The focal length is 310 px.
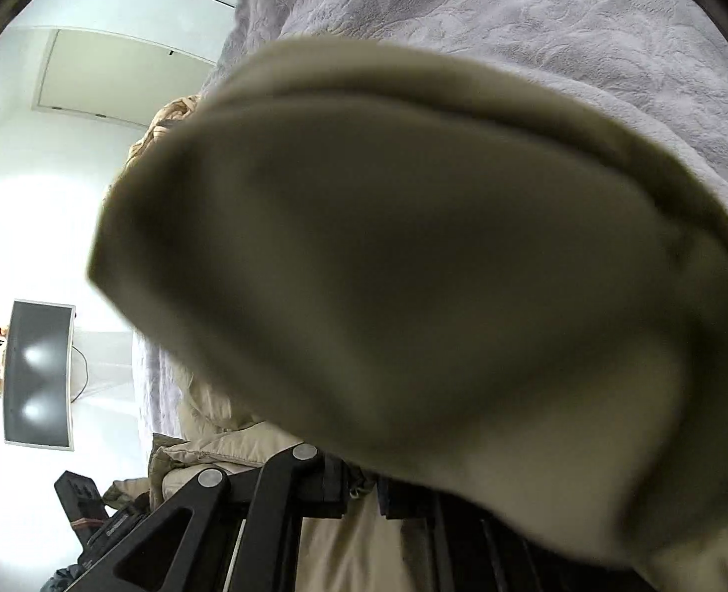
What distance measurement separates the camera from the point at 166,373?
479mm

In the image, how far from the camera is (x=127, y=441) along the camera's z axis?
1.037 metres

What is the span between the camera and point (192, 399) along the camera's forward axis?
244 millimetres

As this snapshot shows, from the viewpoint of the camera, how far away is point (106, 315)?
1221mm

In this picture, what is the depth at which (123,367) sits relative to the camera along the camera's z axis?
1.199m

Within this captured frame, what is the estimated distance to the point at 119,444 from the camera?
995 mm

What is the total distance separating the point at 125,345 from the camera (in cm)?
125.6
